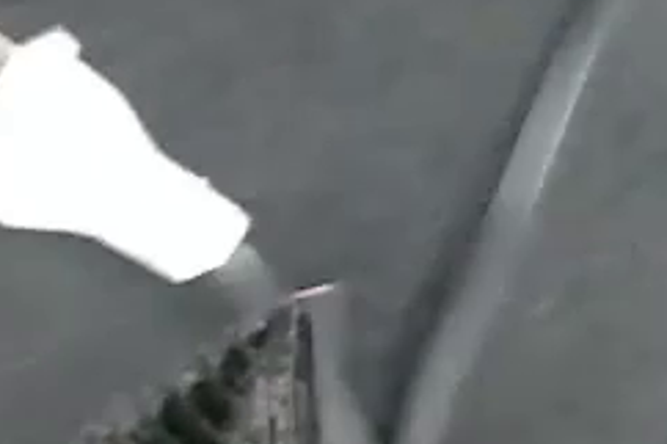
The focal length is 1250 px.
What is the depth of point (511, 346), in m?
0.234
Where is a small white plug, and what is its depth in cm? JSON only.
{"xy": [53, 155], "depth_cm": 18.3}
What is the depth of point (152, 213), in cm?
19.3
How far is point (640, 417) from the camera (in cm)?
25.4
